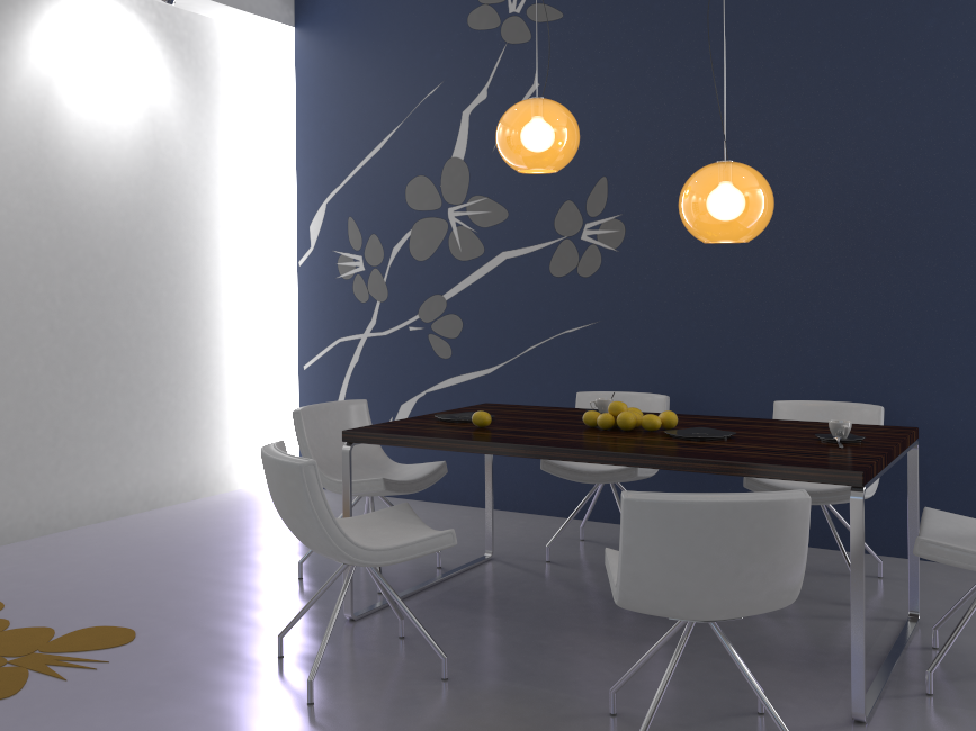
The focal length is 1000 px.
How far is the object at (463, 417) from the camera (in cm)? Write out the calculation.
Endpoints: (435, 418), (492, 418)
Actual span ≈ 24.8 cm
Span in the image = 492 − 435 = 57 px
Distance from the camera = focal length × actual span / span in the image = 1000 × 24.8 / 57 = 435.1 cm
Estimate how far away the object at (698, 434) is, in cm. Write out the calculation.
Endpoints: (663, 432), (735, 432)
Actual span ≈ 27.6 cm
Span in the image = 735 − 663 = 72 px
Distance from the camera = focal length × actual span / span in the image = 1000 × 27.6 / 72 = 383.3 cm
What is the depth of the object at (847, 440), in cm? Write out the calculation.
Endpoints: (817, 438), (865, 438)
Actual span ≈ 17.4 cm
Span in the image = 865 − 817 = 48 px
Distance from the camera = focal length × actual span / span in the image = 1000 × 17.4 / 48 = 362.5 cm
